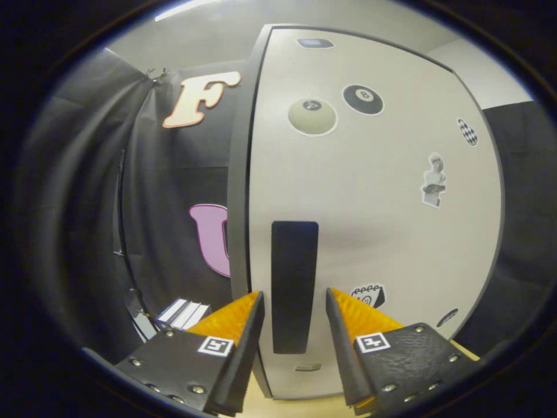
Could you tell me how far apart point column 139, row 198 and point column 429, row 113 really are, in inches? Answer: 34.7
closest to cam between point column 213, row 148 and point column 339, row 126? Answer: point column 339, row 126
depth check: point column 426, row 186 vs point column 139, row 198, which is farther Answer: point column 139, row 198
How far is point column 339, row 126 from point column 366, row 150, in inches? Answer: 1.5
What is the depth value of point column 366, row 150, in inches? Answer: 6.2
